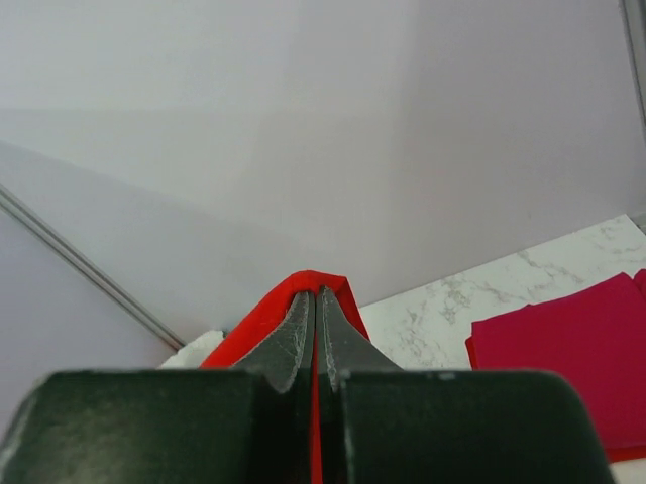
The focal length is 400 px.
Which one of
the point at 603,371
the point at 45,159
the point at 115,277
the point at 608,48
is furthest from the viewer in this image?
the point at 115,277

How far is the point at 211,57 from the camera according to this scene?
0.659 m

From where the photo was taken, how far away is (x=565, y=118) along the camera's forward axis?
654 mm

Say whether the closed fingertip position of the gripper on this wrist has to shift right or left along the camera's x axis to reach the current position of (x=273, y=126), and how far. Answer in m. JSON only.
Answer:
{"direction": "left", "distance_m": 0.086}

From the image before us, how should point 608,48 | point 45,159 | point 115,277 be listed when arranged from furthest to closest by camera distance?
point 115,277, point 45,159, point 608,48

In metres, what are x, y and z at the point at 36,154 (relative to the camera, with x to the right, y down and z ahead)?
(-0.593, -0.184, 0.814)

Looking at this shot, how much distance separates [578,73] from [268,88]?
498 millimetres

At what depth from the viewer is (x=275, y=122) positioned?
2.349 feet

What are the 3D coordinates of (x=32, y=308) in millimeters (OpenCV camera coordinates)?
(-644, 145, 872)

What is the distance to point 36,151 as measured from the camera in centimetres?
81.0

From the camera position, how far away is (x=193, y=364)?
1.054 meters

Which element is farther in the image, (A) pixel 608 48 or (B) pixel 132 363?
(B) pixel 132 363

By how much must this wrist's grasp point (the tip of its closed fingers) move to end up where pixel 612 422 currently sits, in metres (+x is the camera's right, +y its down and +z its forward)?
(0.306, 0.167, 0.258)

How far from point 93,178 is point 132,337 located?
0.449 meters

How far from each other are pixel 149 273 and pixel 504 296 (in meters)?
0.825

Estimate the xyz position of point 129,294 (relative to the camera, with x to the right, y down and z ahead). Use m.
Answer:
(-0.516, 0.140, 1.058)

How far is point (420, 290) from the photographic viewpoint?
2.983 ft

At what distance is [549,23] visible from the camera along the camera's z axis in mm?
574

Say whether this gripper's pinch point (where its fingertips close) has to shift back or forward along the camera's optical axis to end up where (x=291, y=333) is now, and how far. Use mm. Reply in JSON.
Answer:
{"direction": "back", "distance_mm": 51}

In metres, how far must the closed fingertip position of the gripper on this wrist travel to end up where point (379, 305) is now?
0.826

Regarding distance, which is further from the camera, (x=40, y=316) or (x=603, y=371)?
(x=40, y=316)

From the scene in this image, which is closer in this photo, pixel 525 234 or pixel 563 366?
pixel 563 366

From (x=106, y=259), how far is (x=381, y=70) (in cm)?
79.1

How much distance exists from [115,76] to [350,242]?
55.0cm

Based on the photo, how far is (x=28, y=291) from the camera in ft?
2.874

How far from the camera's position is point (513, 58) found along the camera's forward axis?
609 millimetres
